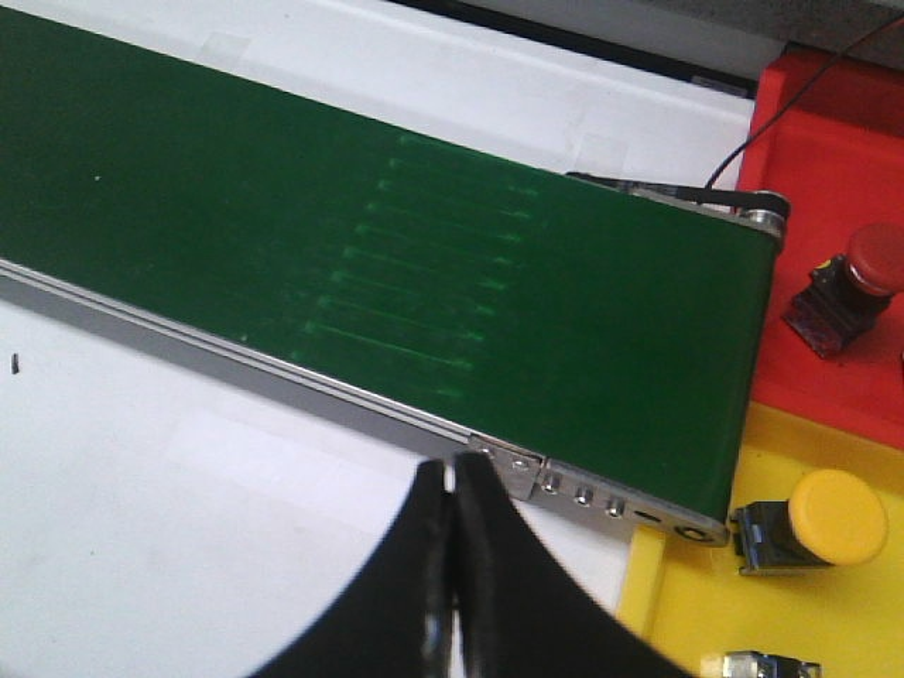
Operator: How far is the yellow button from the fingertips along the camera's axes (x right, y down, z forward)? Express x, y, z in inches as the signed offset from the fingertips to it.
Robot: (5.9, 1.7, 6.2)
